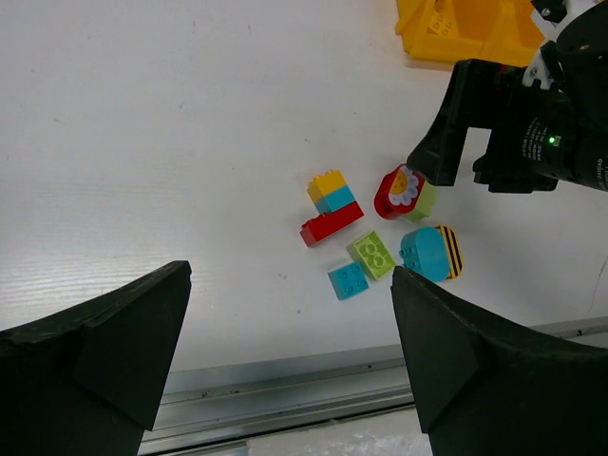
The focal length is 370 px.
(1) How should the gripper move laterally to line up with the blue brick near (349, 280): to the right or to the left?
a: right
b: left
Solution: a
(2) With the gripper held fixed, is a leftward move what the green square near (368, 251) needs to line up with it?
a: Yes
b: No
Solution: a
